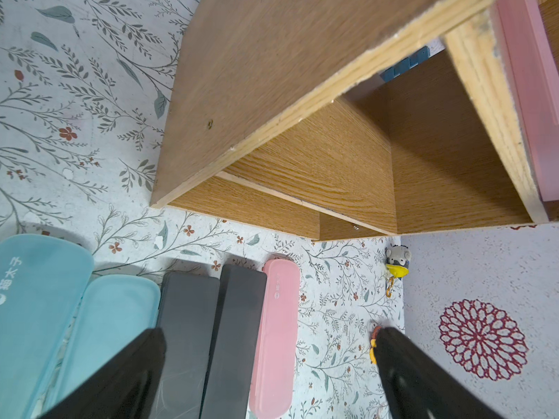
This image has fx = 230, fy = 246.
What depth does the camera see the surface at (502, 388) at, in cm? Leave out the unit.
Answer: 56.3
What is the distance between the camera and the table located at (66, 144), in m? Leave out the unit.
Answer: 0.254
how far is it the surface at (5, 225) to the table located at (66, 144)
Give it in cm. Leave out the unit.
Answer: 9.2
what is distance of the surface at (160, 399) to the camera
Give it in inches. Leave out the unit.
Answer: 9.9
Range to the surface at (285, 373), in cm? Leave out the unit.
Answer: 39.0
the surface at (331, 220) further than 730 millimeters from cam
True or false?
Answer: false
